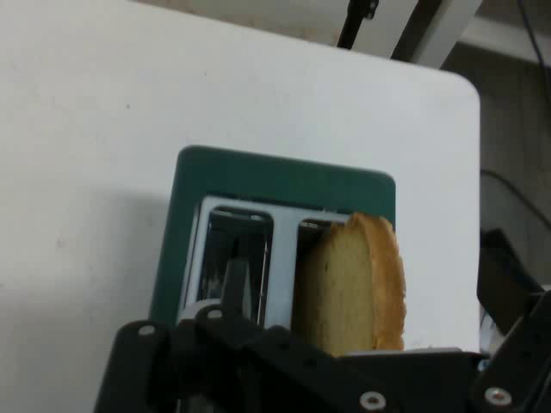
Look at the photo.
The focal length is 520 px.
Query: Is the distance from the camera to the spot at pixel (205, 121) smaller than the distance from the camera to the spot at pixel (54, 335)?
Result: Nope
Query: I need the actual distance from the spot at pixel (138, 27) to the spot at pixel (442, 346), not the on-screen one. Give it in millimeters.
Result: 428 millimetres
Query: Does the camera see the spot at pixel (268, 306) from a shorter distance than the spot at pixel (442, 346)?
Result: Yep
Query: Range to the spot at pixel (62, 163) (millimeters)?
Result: 467 millimetres
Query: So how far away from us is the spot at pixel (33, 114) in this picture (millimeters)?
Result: 483 millimetres
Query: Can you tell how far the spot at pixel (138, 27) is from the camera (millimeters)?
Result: 542 millimetres
